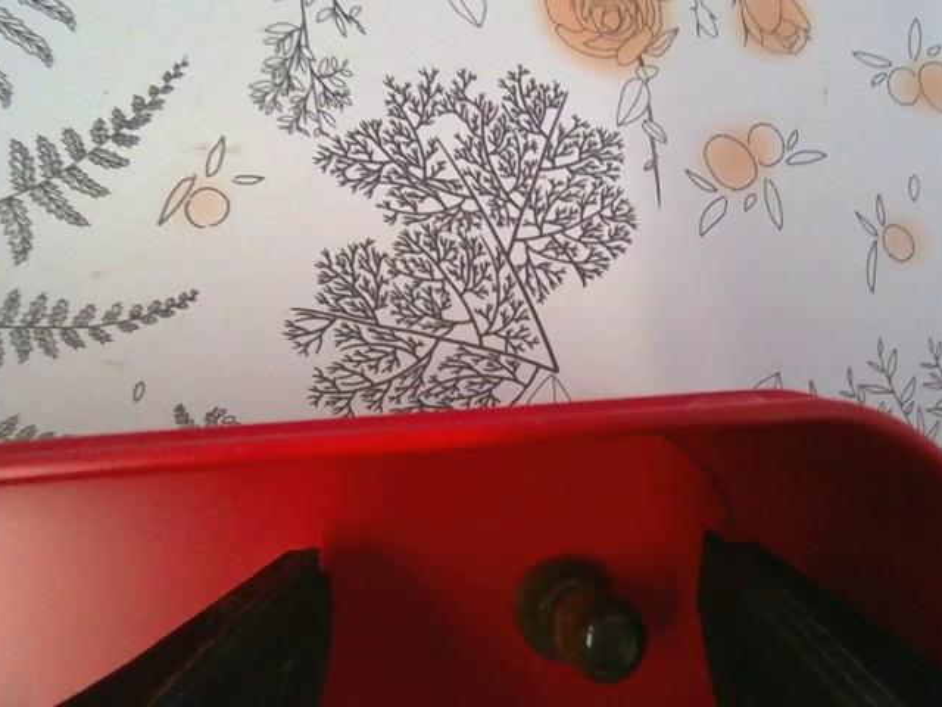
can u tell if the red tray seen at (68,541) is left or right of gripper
I'd say left.

